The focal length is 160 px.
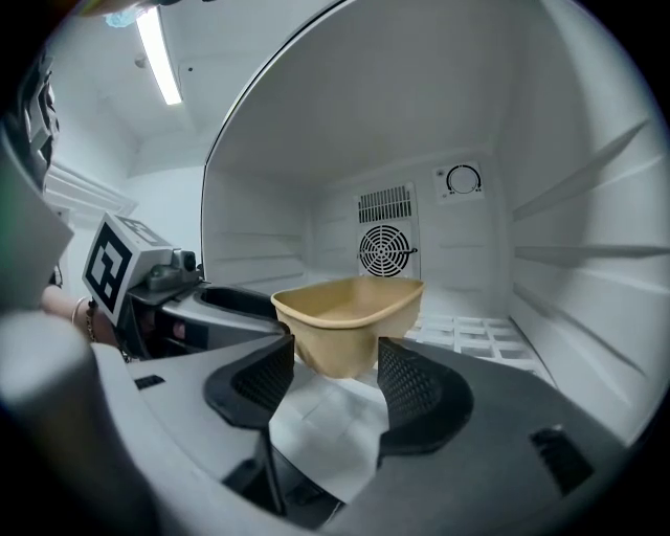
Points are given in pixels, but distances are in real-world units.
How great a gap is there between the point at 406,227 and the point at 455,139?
0.134 m

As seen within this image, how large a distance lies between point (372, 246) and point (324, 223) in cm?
12.1

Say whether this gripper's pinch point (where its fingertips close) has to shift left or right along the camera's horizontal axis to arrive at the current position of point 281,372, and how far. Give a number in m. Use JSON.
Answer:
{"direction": "left", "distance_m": 0.023}

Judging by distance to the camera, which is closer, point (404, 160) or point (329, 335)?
point (329, 335)

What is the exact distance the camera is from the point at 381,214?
0.244 m

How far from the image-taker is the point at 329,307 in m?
0.172

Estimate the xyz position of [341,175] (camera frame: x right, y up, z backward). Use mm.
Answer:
(11, 149, -247)

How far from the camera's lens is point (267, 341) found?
0.261 ft

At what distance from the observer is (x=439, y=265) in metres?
0.197

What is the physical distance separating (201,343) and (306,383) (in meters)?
0.267

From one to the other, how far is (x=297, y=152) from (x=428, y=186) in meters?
0.187

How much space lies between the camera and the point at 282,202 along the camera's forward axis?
0.942 ft

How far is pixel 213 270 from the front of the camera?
0.206 m

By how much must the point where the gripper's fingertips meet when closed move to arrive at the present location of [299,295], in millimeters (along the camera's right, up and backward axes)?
(-28, 21, -45)

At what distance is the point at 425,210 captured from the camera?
0.664 feet

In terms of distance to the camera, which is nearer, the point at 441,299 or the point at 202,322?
the point at 202,322

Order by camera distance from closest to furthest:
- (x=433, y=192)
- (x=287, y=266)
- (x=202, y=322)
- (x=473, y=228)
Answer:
(x=202, y=322)
(x=473, y=228)
(x=433, y=192)
(x=287, y=266)

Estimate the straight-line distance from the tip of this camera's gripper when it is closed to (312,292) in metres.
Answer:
0.060

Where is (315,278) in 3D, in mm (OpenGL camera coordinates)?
(-43, -34, -345)

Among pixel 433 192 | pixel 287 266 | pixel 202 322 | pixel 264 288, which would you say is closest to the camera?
pixel 202 322

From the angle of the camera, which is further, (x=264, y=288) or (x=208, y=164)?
(x=264, y=288)

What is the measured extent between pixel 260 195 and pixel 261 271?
13.7 centimetres

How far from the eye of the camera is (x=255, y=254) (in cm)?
25.9

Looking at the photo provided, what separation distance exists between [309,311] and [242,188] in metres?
0.230

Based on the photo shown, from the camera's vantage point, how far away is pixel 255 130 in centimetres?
13.3

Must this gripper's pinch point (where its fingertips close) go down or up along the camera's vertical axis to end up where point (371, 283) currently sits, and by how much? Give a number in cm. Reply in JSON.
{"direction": "up", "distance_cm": 3.0}

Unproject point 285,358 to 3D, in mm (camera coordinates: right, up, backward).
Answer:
(-29, -55, -81)
